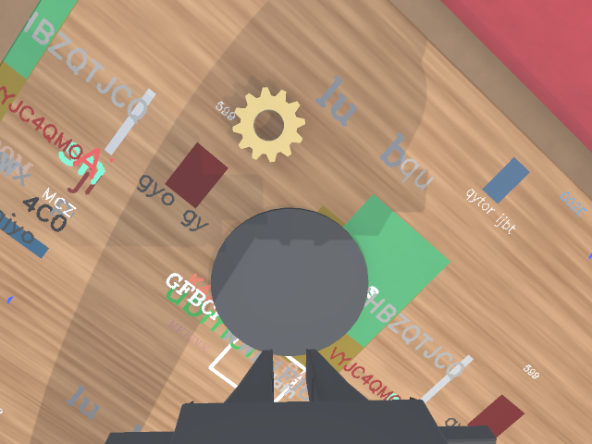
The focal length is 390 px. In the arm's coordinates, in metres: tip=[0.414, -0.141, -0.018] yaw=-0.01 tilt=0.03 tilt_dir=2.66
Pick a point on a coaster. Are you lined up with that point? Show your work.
Coaster: pixel (289, 281)
Spot straight below the gripper: (284, 287)
Offset right in the picture ≈ 0.003 m
Offset up in the picture ≈ 0.004 m
Picture right, in the arm's axes = (cos(yaw), sin(yaw)) = (cos(-0.01), sin(-0.01)) = (1.000, -0.010)
Picture up, in the arm's axes = (-sin(yaw), cos(yaw)) = (0.010, 1.000)
Move = offset right * picture right + offset up * picture up = 0.003 * (1.000, -0.010) + 0.004 * (0.010, 1.000) = (0.003, 0.004) m
Goal = tip + move = (0.414, -0.141) + (0.003, 0.004) = (0.417, -0.137) m
Distance to move = sqrt(0.003^2 + 0.004^2) = 0.005 m
Lined up (within 0.02 m)? 0.005 < 0.02, so yes
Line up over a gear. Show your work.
Gear: pixel (265, 105)
Spot straight below the gripper: (284, 287)
Offset right in the picture ≈ -0.011 m
Offset up in the picture ≈ 0.111 m
Picture right, in the arm's axes = (cos(yaw), sin(yaw)) = (cos(-0.01), sin(-0.01)) = (1.000, -0.010)
Picture up, in the arm's axes = (-sin(yaw), cos(yaw)) = (0.010, 1.000)
Move = offset right * picture right + offset up * picture up = -0.011 * (1.000, -0.010) + 0.111 * (0.010, 1.000) = (-0.010, 0.111) m
Goal = tip + move = (0.414, -0.141) + (-0.010, 0.111) = (0.404, -0.030) m
Distance to move = sqrt((-0.010)^2 + 0.111^2) = 0.111 m
Lined up already (within 0.02 m)? 0.111 >= 0.02, so no
